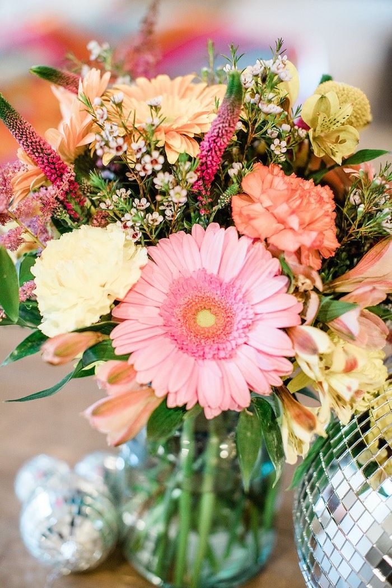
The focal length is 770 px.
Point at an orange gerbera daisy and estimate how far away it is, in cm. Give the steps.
Location: (65, 133)
Endpoints: (14, 204), (106, 72)
Span in pixels = √((106 − 14)² + (204 − 72)²) = 161 px
Physical span ≈ 8.5 cm
Distance from the camera = focal length × physical span / span in pixels = 770 × 8.5 / 161 = 40.7 cm
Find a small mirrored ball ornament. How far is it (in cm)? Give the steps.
Location: (69, 525)
Endpoints: (21, 532), (116, 517)
Span in pixels = √((116 − 21)² + (532 − 517)²) = 96 px
Physical span ≈ 6.5 cm
Distance from the camera = focal length × physical span / span in pixels = 770 × 6.5 / 96 = 52.1 cm
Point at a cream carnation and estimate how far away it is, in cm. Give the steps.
Location: (84, 276)
Endpoints: (40, 326), (126, 238)
Span in pixels = √((126 − 40)² + (326 − 238)²) = 123 px
Physical span ≈ 6.0 cm
Distance from the camera = focal length × physical span / span in pixels = 770 × 6.0 / 123 = 37.6 cm
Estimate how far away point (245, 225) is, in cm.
38.0
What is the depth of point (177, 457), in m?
0.506
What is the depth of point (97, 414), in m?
0.352
